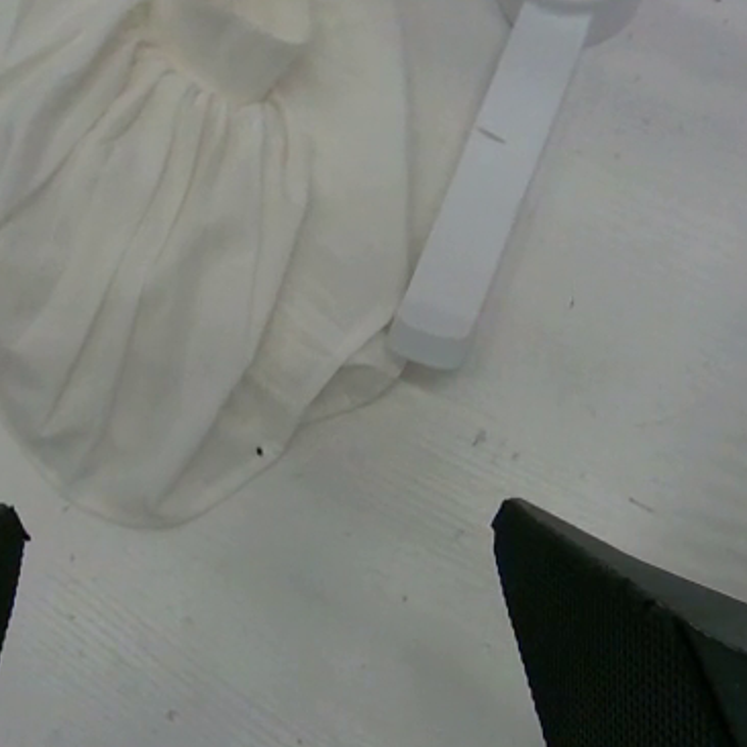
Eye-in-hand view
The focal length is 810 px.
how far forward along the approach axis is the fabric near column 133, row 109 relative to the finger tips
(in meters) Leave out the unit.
0.204

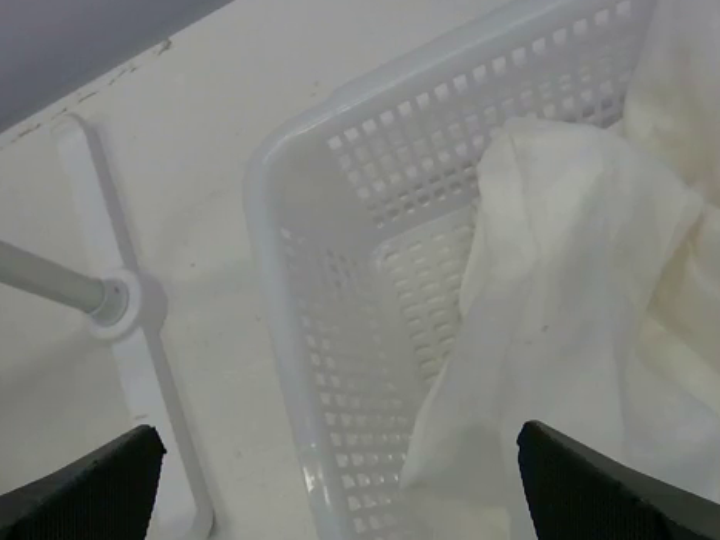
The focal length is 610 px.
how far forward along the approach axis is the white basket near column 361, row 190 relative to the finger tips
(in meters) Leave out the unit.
0.220

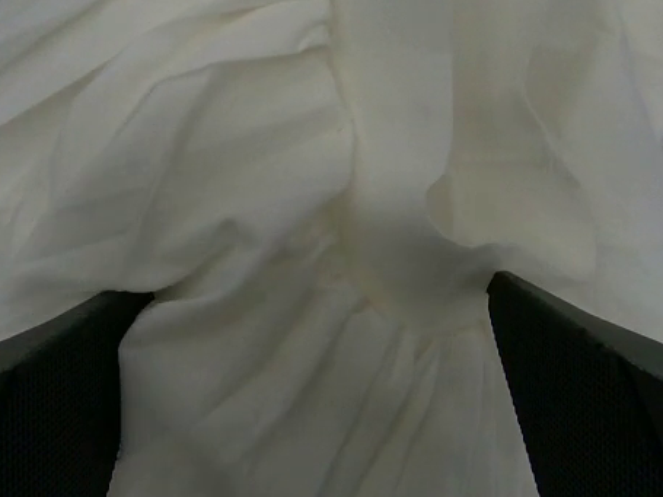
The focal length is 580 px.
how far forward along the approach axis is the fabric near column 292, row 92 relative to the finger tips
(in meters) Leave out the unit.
0.028

